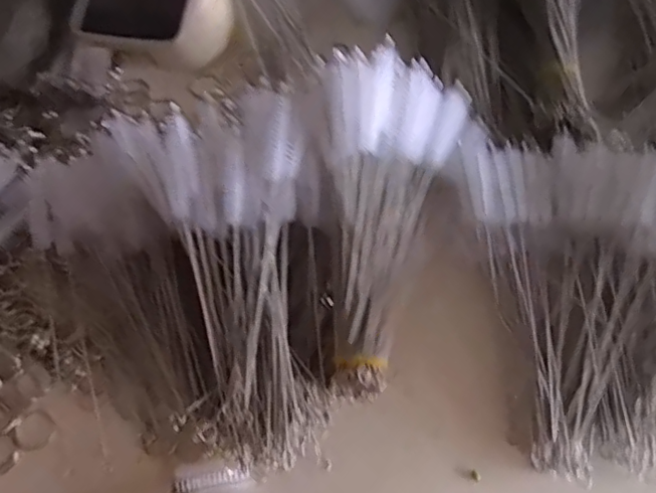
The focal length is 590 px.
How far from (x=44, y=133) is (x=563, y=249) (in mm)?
407

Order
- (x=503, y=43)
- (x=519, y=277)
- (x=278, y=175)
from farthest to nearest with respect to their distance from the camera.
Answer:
(x=503, y=43)
(x=519, y=277)
(x=278, y=175)

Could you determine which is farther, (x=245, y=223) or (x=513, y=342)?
(x=513, y=342)

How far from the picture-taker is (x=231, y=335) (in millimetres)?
361

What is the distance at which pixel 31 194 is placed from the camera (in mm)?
435

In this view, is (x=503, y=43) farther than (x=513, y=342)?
Yes

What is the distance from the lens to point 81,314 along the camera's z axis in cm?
41.8

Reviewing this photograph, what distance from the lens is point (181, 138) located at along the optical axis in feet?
1.195

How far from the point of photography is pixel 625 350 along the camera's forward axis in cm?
37.2

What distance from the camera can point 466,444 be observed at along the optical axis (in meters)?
0.391

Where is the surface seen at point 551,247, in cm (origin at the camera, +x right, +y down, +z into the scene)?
(15.2, 0.0, 39.3)

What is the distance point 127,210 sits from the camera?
0.411 m

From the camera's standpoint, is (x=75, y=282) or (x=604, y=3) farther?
(x=604, y=3)

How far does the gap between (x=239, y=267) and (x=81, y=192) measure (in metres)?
0.145

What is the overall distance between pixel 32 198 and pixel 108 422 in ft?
0.545

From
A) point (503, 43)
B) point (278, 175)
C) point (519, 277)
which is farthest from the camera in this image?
point (503, 43)

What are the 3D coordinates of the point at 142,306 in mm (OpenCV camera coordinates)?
(-126, 41, 410)

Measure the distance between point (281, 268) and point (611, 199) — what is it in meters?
0.220

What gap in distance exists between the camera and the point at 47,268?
42.6 centimetres

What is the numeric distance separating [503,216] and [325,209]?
12.1cm

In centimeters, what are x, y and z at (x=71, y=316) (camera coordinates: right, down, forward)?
(-17.6, 4.8, 41.7)

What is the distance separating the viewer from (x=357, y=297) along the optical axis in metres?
0.358

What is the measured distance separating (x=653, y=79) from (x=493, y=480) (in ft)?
1.071
